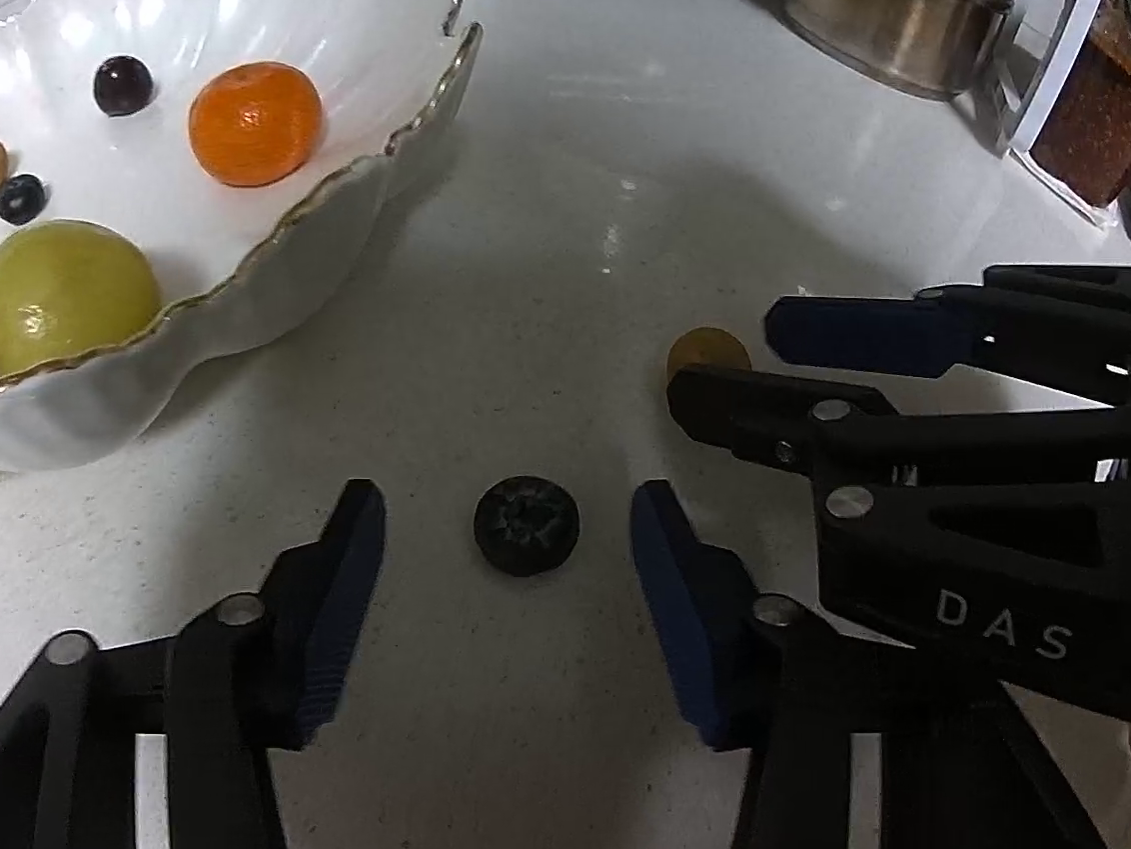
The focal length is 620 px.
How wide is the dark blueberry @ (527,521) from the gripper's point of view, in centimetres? 2.2 cm
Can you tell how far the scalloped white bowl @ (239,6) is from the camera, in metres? 0.230 m
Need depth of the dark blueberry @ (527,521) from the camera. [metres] 0.124 m
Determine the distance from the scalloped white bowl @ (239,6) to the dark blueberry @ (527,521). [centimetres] 24.9 cm
